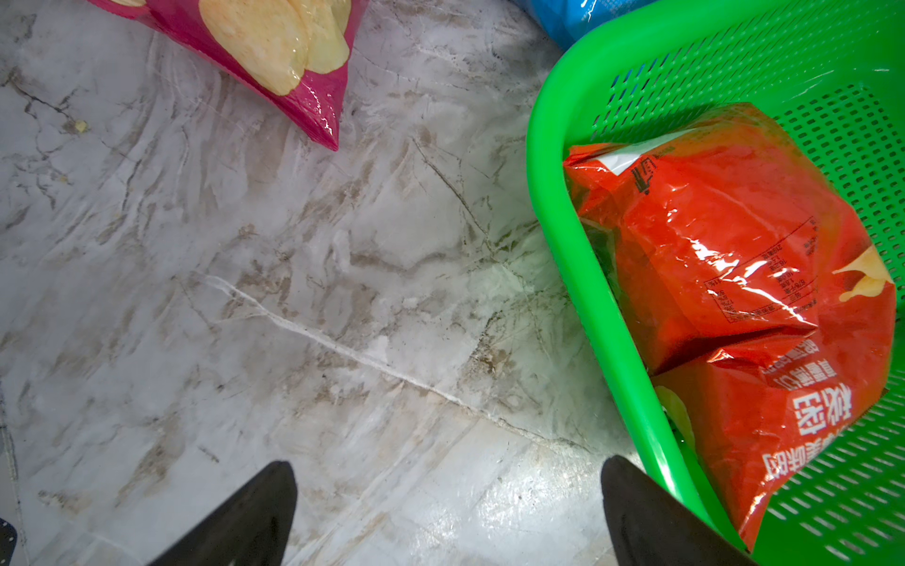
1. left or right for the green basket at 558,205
right
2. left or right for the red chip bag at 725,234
right
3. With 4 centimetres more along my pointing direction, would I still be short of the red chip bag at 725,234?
Yes.
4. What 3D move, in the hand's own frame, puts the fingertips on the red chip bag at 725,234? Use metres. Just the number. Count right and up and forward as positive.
[0.123, 0.047, 0.074]
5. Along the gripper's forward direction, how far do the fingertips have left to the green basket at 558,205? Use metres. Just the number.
0.078
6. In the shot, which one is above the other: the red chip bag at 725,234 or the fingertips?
The red chip bag at 725,234.
